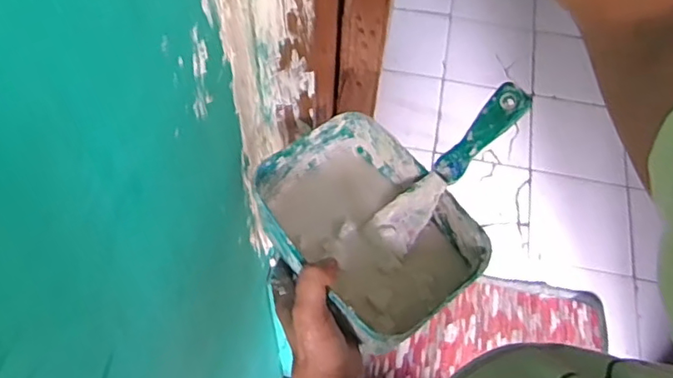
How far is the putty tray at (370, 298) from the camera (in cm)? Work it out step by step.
Edge pixels: (288, 145), (437, 312)
Actual span across the view ≈ 20.2 cm
Span in the image = √((437 - 288)² + (312 - 145)²) = 224 px
Focal length ≈ 560 px
Distance = focal length × actual span / span in the image = 560 × 20.2 / 224 = 50.5 cm
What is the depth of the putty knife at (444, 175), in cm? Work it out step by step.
Edge pixels: (528, 94), (384, 243)
Actual span across the view ≈ 18.0 cm
Span in the image = √((528 - 384)² + (243 - 94)²) = 207 px
Distance = focal length × actual span / span in the image = 560 × 18.0 / 207 = 48.7 cm
